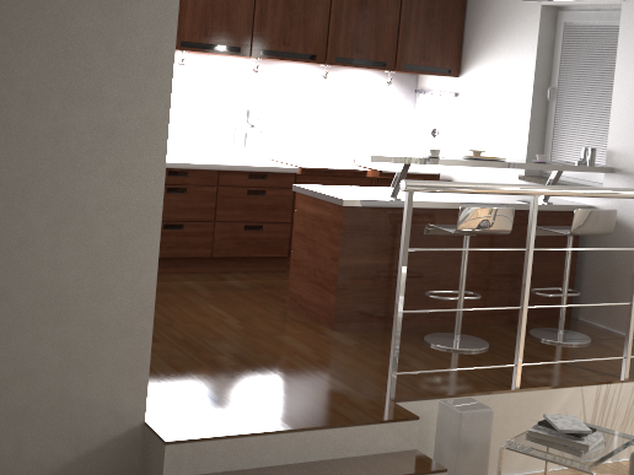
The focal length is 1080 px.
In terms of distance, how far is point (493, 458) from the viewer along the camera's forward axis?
218 inches

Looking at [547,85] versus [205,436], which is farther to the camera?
[547,85]

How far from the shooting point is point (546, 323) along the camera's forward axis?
715cm

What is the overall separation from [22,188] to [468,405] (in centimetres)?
226

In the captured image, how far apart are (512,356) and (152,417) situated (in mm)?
2370

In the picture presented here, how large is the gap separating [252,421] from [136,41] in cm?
168

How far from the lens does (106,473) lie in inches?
180

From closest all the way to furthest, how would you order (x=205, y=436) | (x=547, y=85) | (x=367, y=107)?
1. (x=205, y=436)
2. (x=547, y=85)
3. (x=367, y=107)

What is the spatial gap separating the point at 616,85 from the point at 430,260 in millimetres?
1753

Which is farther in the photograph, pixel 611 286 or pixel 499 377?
pixel 611 286

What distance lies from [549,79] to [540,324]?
1913 millimetres

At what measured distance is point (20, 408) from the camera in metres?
4.36

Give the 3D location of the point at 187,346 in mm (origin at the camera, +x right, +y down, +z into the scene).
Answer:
(-684, 574, 5842)

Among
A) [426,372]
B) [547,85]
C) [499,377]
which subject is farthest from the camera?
[547,85]

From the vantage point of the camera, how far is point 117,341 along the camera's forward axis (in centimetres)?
449

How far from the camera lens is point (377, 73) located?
896cm

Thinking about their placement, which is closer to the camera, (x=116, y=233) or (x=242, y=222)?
(x=116, y=233)

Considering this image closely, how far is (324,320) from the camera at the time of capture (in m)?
6.55

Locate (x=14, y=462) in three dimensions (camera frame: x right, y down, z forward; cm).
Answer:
(-118, 87, 439)

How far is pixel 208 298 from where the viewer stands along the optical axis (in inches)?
278

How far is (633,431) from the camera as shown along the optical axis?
235 inches

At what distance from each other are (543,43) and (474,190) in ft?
9.72

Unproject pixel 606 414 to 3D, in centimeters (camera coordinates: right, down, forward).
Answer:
(157, 95, 585)
